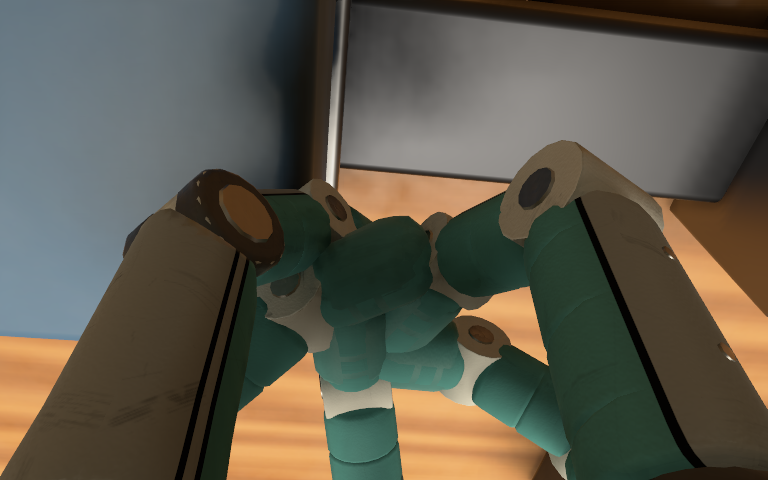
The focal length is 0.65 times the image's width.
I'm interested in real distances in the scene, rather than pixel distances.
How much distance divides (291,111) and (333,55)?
77mm

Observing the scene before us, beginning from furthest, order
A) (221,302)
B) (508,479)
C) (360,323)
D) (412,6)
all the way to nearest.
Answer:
(508,479), (412,6), (360,323), (221,302)

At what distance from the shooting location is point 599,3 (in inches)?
7.97

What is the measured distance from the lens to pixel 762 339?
31.7 centimetres

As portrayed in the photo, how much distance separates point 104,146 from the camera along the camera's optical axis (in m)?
0.110

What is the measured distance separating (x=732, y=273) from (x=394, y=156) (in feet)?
0.494

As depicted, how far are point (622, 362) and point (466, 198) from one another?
20.7 cm

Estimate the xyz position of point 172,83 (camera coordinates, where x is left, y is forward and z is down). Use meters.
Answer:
(0.043, 0.103, -0.032)

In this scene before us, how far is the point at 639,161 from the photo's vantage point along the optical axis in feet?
0.696

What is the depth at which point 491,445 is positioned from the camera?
376mm

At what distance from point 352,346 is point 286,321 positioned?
0.017 metres

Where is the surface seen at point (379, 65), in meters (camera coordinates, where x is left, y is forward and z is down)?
(0.002, 0.187, -0.064)

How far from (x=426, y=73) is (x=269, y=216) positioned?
0.414 ft

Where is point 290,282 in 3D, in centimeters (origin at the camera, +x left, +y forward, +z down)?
(1.9, 10.1, 0.8)

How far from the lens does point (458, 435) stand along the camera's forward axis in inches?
14.49

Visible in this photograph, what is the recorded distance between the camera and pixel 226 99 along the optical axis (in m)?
0.105

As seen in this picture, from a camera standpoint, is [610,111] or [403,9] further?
[610,111]

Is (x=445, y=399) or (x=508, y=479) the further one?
(x=508, y=479)

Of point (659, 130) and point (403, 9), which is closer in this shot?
point (403, 9)

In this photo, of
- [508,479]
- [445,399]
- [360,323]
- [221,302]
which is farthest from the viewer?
[508,479]

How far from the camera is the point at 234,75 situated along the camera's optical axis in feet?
0.334

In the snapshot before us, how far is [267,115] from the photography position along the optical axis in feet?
0.351

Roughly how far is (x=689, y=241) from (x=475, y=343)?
207 millimetres
